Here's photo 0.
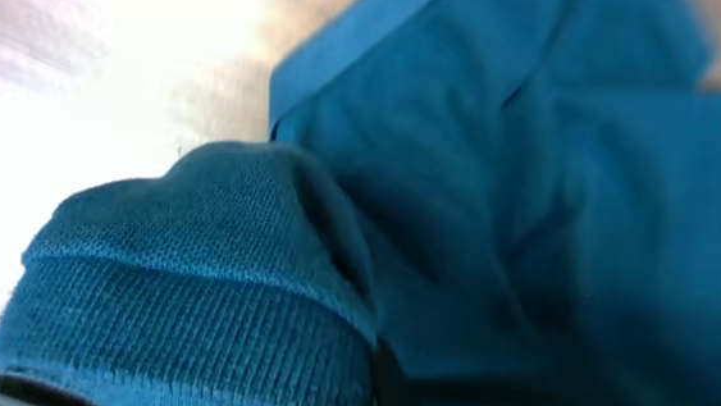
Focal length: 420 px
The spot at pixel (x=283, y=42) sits 29.8 cm from the camera.
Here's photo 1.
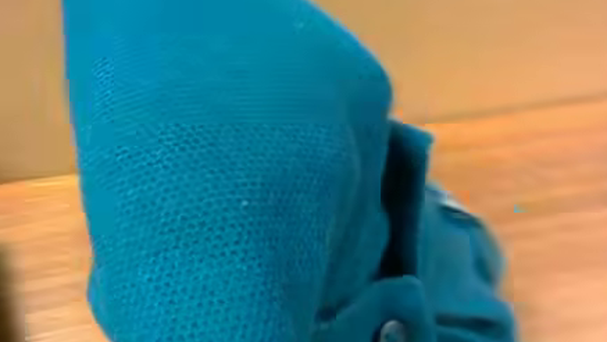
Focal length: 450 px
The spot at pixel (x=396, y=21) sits 28.0 cm from the camera.
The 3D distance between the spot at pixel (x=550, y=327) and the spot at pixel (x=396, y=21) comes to 18.8 cm.
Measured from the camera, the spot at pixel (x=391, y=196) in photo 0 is 33.8 cm away.
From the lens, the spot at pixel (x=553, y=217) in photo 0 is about 34.6 cm away.
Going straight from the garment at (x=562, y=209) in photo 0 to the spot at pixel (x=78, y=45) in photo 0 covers 38.9 cm.
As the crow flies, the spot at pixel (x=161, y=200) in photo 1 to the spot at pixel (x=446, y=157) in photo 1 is 28.6 cm.
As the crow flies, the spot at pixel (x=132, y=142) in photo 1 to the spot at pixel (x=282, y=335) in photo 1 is 3.9 cm.
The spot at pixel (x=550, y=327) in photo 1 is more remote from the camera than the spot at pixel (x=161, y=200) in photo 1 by 17.5 cm.
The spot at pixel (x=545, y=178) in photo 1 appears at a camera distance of 31.8 cm.
